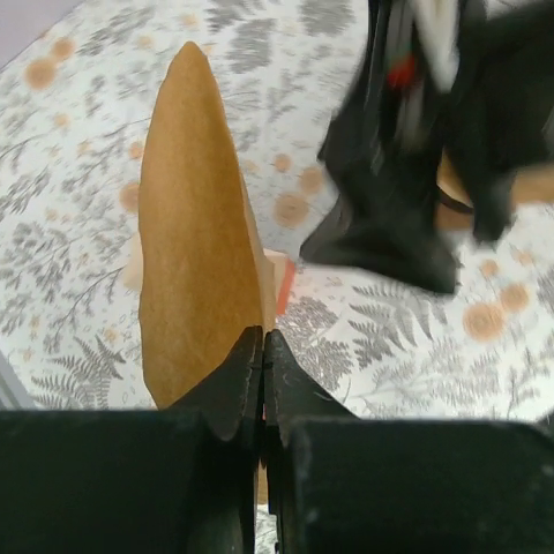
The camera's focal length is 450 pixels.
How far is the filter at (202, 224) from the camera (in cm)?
14.7
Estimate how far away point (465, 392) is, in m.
0.472
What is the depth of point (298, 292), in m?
0.499
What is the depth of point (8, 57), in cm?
55.1
